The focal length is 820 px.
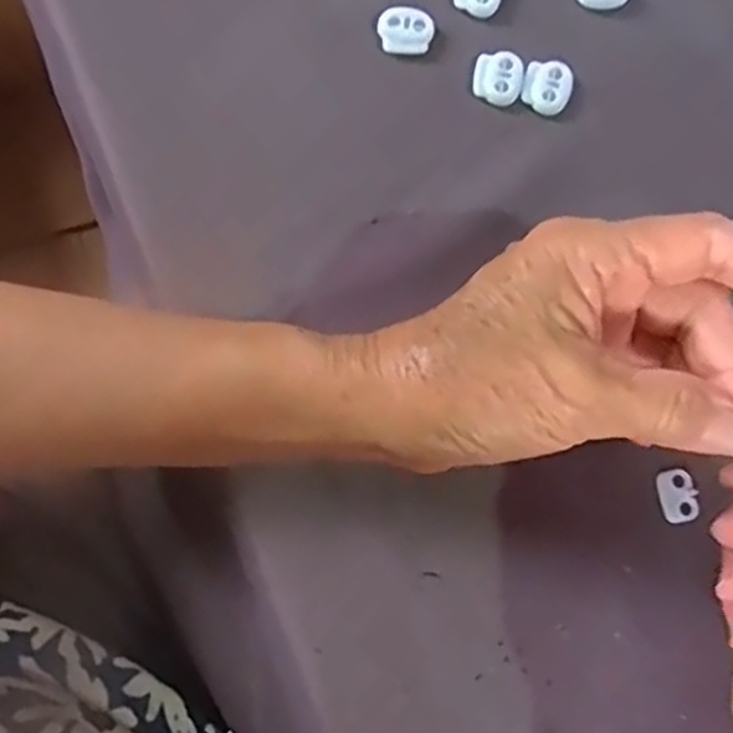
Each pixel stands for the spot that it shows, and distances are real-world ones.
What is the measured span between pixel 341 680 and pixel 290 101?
221 mm

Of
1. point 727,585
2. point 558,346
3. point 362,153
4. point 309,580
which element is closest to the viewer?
point 558,346

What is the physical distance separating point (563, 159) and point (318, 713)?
0.228 meters

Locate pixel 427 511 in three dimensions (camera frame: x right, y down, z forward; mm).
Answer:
(22, 52, 295)

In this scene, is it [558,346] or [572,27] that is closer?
[558,346]

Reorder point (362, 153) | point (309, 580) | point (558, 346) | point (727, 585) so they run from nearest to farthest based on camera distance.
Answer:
point (558, 346)
point (727, 585)
point (309, 580)
point (362, 153)

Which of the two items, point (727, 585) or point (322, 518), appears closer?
point (727, 585)

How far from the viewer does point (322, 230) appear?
12.55 inches

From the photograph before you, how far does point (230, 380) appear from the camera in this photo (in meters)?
0.247

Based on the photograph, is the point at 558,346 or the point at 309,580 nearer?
the point at 558,346

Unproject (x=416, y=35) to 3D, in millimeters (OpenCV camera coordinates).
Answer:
(20, -133, 332)

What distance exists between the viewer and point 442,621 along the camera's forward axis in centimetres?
28.9

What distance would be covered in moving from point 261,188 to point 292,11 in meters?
0.077

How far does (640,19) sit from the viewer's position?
13.50 inches

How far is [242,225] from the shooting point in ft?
1.045

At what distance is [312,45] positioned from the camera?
1.096 feet

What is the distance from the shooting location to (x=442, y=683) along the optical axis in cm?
28.5

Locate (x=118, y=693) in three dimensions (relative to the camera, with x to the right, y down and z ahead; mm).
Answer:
(-101, 133, 331)

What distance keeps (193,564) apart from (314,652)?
0.078m

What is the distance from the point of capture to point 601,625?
0.962 feet

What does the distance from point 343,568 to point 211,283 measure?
0.116 meters

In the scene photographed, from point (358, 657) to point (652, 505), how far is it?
0.120m

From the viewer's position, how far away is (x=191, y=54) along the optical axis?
33.6 cm
